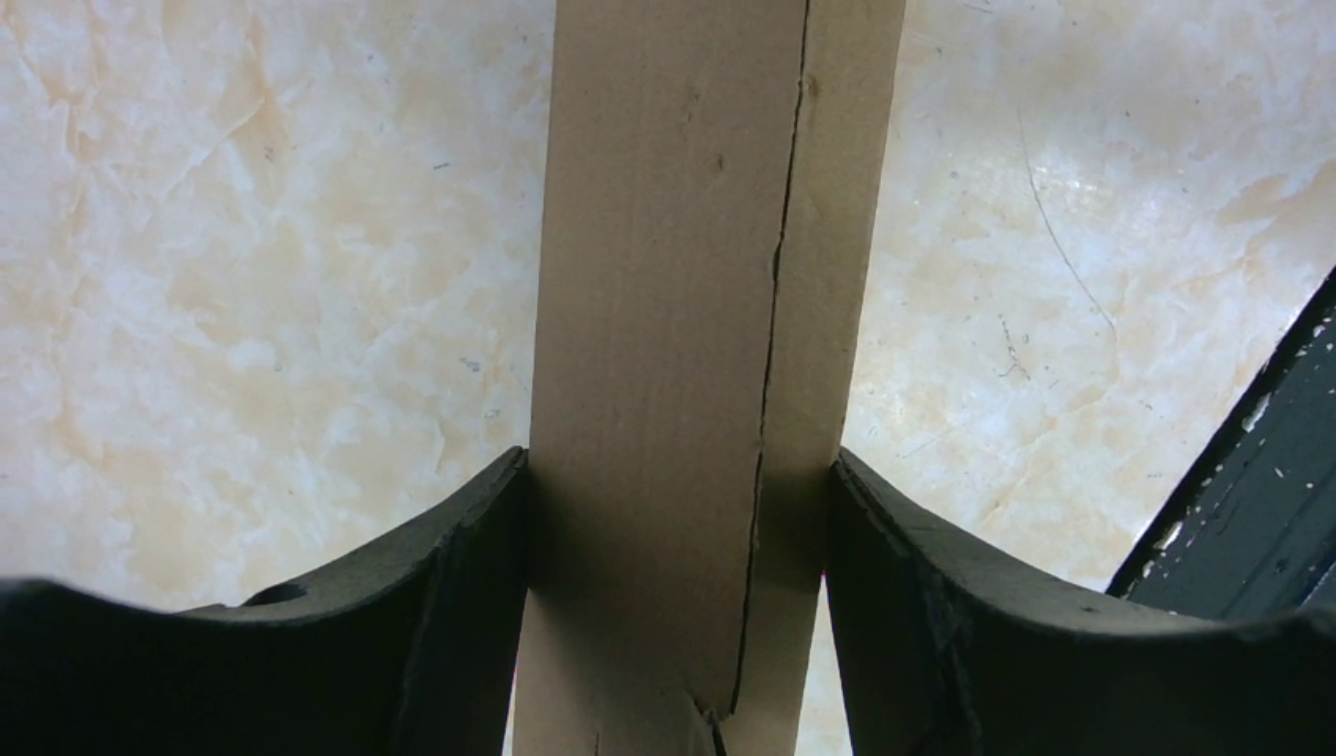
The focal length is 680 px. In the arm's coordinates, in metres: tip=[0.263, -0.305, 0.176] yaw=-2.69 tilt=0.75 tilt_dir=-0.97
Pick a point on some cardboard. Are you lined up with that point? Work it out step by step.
Cardboard: pixel (716, 161)
Spot straight below the gripper: (678, 466)
Error right in the picture ≈ 0.011 m
Error up in the picture ≈ 0.057 m
Picture right, in the arm's axes = (cos(yaw), sin(yaw)) = (cos(-2.69), sin(-2.69)) = (-0.900, -0.436)
Picture up, in the arm's axes = (-sin(yaw), cos(yaw)) = (0.436, -0.900)
Move = error right × picture right + error up × picture up = 0.011 × (-0.900, -0.436) + 0.057 × (0.436, -0.900) = (0.015, -0.056) m
New position = tip + move = (0.263, -0.305) + (0.015, -0.056) = (0.278, -0.361) m
Distance to move = √(0.015² + (-0.056)²) = 0.058 m
Lined up (within 0.02 m)? 0.058 ≥ 0.02, so no
